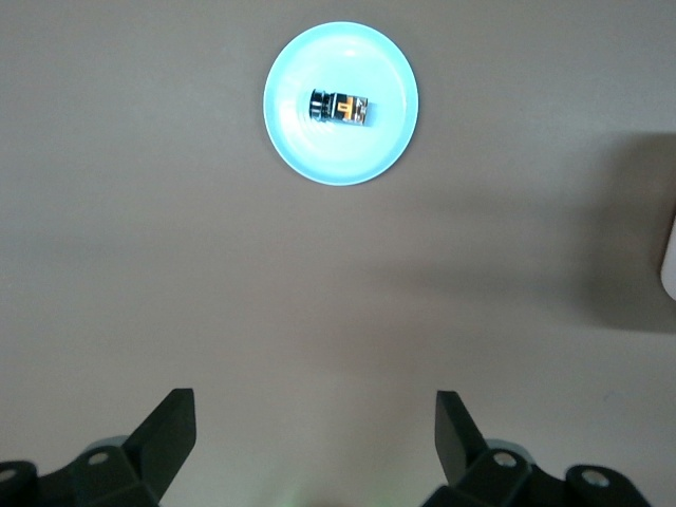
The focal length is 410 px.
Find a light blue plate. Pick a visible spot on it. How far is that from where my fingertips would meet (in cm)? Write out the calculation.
Where the fingertips would meet: at (315, 412), depth ~ 16.4 cm
Light blue plate: at (349, 58), depth ~ 48.4 cm
Forward = object depth - fingertip depth = 48.4 - 16.4 = 32.0 cm
Right of the fingertips ~ 1.9 cm
Down from the fingertips ~ -29.9 cm
Total distance = sqrt(forward**2 + right**2 + down**2) = sqrt(32.0**2 + 1.9**2 + (-29.9)**2) = 43.8 cm
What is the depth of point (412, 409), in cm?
60.3
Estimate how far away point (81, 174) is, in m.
0.544
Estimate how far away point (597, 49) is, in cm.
47.2
